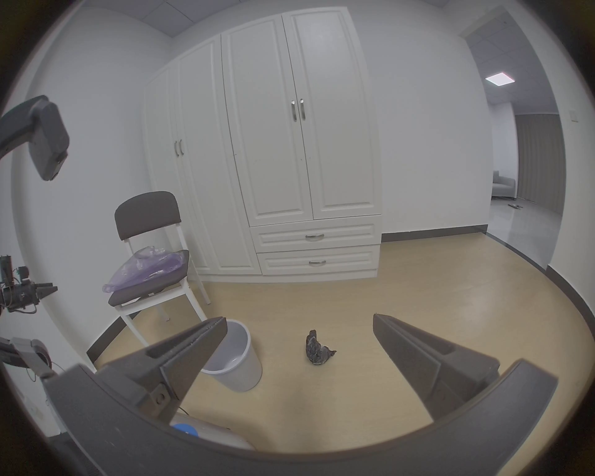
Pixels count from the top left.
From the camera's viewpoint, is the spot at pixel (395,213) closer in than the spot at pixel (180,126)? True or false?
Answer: False
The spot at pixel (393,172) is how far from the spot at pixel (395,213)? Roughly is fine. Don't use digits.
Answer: Thirty-eight centimetres
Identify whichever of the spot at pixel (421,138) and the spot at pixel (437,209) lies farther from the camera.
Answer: The spot at pixel (437,209)
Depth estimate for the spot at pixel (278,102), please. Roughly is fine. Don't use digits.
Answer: Sixty-eight centimetres
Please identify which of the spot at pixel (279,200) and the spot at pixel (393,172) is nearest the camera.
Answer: The spot at pixel (279,200)
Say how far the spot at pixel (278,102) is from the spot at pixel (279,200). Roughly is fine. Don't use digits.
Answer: Fifty-four centimetres
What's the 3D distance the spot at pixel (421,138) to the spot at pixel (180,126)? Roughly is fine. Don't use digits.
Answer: One hundred eighty-seven centimetres
